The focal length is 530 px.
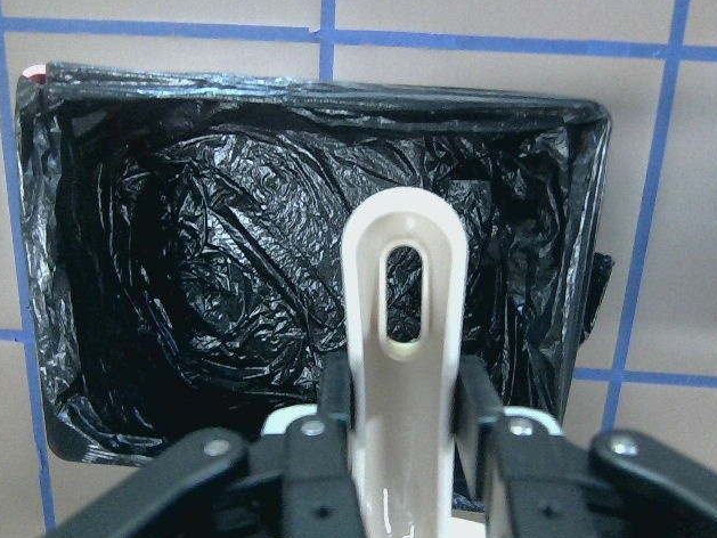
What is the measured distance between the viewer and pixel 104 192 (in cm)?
37.7

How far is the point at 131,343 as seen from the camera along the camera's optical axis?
15.71 inches

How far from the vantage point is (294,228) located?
0.386 metres

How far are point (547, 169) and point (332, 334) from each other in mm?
195

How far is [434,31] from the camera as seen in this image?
368mm

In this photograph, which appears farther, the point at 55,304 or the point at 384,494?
the point at 55,304

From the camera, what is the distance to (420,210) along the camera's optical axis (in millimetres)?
135

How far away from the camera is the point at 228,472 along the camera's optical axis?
98mm

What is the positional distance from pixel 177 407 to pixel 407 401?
0.305 metres

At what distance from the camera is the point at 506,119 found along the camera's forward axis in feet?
1.045

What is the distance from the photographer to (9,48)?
0.386 meters

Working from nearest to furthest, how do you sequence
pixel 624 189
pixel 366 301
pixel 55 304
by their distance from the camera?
pixel 366 301 → pixel 55 304 → pixel 624 189

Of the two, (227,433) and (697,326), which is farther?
(697,326)

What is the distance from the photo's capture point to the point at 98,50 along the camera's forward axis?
0.384 meters

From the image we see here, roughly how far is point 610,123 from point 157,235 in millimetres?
312

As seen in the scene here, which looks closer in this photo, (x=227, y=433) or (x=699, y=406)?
(x=227, y=433)

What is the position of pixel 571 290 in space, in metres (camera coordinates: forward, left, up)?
(0.335, -0.136, -0.013)

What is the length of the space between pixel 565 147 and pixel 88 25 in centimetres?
34.2

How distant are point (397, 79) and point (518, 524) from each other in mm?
346

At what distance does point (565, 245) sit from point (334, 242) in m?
0.158

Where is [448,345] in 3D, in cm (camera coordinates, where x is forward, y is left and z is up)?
(14.4, -2.5, -2.1)

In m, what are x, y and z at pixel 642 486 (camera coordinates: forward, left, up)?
(0.096, -0.052, -0.040)

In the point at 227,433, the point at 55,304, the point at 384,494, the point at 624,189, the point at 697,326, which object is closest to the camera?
the point at 227,433
